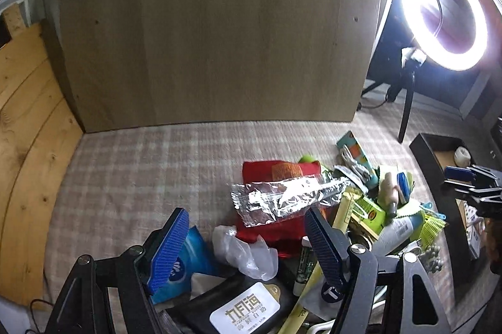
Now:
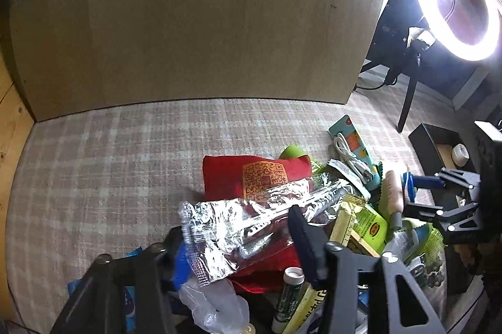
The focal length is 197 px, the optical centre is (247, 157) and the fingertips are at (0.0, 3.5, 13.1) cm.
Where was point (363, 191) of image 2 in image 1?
[362, 187]
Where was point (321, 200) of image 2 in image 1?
[327, 189]
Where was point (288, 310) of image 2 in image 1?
[306, 271]
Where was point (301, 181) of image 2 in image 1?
[313, 176]
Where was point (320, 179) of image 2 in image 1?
[327, 175]
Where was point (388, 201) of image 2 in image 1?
[386, 194]
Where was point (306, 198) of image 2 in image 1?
[316, 187]
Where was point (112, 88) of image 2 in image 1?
[163, 110]
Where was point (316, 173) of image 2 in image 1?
[324, 172]
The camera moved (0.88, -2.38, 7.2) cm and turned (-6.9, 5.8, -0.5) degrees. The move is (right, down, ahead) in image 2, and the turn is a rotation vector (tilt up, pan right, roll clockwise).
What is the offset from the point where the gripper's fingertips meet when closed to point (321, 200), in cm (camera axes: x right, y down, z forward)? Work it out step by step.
In image 1: (327, 189)
Lens distortion: small
Without the rotation = (327, 189) rotated by (6.9, -5.8, 0.5) degrees = (304, 165)
Shift in y = 165 − 200 = -35 px
Pixels from centre = 165 − 157 = 8 px
Depth = (focal length × move down − pixels from centre × move ahead) / shift = (197 × (-2.38) − 8 × 7.2) / (-35) = (-468.86 − 57.6) / (-35) = -526.46 / (-35) = 15.0 cm
Right of the camera ≈ 6.0 cm
Down from the camera ≈ 3.6 cm
From the fingertips = (right, down, depth) − fingertips = (6.0, 3.6, 15.0) − (0.0, 3.5, 13.1) = (6.0, 0.1, 1.9) cm
Would closing now pinch that exact spot? no
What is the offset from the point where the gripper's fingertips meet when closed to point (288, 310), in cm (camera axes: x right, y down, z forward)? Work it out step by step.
In image 1: (306, 271)
Lens distortion: too large to triangulate
Depth ≈ 11.7 cm
Right of the camera ≈ 3.2 cm
Down from the camera ≈ 12.1 cm
From the fingertips = (right, down, depth) − fingertips = (3.2, 12.1, 11.7) − (0.0, 3.5, 13.1) = (3.2, 8.6, -1.4) cm
Would closing now pinch that exact spot? no
